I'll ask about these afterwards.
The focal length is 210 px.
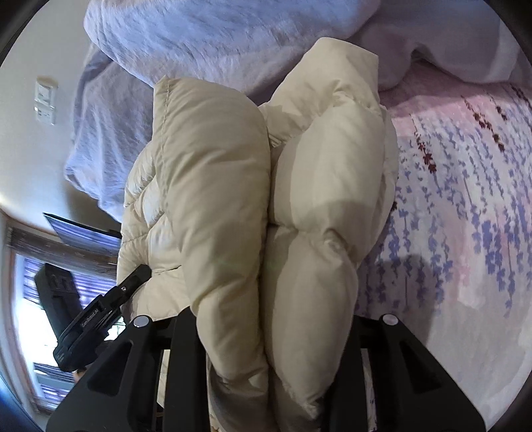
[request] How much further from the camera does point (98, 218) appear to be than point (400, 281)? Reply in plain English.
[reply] About 65.4 cm further away.
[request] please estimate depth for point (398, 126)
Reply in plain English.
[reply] Estimated at 13.5 cm.
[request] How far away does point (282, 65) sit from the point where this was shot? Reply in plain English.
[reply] 13.8 cm or so.
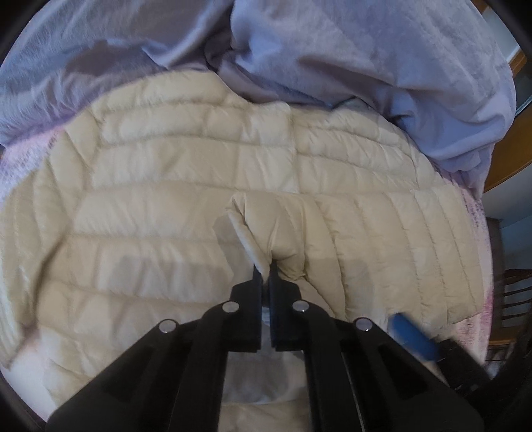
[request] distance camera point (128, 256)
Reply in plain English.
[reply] Approximately 12.5 cm.
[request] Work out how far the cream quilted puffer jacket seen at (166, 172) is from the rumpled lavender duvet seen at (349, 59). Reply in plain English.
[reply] ~19.9 cm
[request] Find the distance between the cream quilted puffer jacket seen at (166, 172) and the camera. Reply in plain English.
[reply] The depth is 14.7 cm.
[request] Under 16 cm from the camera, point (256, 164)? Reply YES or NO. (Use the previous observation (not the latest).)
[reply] YES
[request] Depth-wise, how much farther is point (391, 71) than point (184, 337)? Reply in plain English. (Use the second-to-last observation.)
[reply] 7.0 cm behind.
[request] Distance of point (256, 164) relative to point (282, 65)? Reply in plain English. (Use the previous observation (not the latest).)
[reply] 12.6 cm or so.
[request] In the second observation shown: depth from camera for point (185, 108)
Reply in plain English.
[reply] About 16.0 cm.
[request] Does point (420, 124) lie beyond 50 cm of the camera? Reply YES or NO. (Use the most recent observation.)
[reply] NO
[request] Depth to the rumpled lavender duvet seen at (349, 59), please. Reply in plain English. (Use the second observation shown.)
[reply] Around 14.1 cm.
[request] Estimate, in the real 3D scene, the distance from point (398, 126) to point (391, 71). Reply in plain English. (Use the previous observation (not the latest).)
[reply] Estimated: 6.5 cm.
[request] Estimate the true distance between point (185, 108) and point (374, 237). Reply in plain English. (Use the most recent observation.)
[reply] approx 21.1 cm
